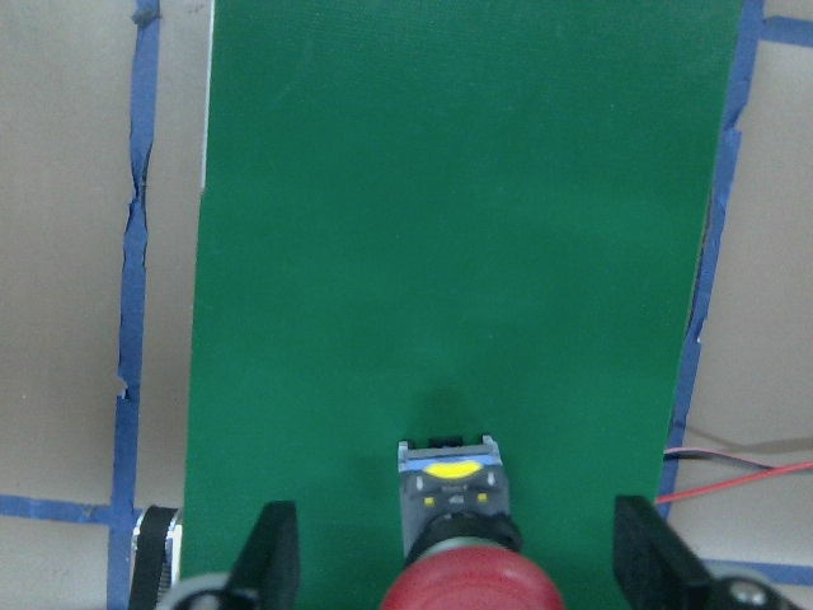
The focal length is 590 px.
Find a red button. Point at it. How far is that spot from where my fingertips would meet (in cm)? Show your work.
Where the fingertips would meet: at (453, 522), depth ≈ 16.0 cm
Red button: at (470, 577), depth ≈ 13.6 cm
Forward = object depth − fingertip depth = 13.6 − 16.0 = -2.4 cm
Right of the fingertips ≈ 0.2 cm
Down from the fingertips ≈ 0.4 cm
Total distance = √(forward² + right² + down²) = √((-2.4)² + 0.2² + 0.4²) = 2.4 cm
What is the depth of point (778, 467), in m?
0.260
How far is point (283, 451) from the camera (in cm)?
18.1
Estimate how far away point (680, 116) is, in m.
0.170
